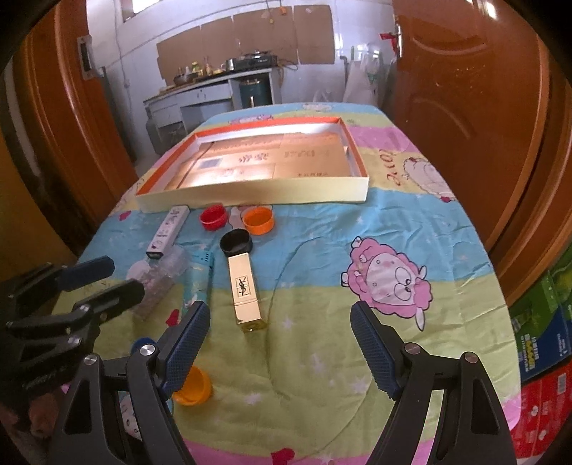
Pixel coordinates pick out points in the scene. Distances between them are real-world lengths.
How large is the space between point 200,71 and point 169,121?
62.5 centimetres

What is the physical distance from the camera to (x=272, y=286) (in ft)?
0.575

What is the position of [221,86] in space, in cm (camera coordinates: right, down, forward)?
(-47.1, -123.0, 134.3)

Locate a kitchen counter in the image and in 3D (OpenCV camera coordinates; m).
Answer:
(215, 86), at (-0.522, -1.239, 1.342)

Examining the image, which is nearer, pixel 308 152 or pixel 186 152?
pixel 308 152

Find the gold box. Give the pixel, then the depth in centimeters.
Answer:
[245, 290], 15.7 centimeters

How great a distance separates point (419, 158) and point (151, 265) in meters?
0.416

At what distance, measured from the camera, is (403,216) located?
0.693ft

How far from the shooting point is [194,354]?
87 millimetres

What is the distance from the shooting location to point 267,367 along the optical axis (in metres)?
0.133

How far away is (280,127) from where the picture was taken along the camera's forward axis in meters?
0.381

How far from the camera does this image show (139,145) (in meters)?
2.220

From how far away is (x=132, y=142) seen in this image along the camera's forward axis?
218.0 centimetres

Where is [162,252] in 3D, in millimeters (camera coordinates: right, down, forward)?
(-125, 8, 206)

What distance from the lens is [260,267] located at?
190 millimetres

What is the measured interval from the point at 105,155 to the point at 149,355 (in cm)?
39.1

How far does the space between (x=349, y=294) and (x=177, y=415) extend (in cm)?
16.0

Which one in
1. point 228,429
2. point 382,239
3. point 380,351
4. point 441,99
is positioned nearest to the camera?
point 380,351
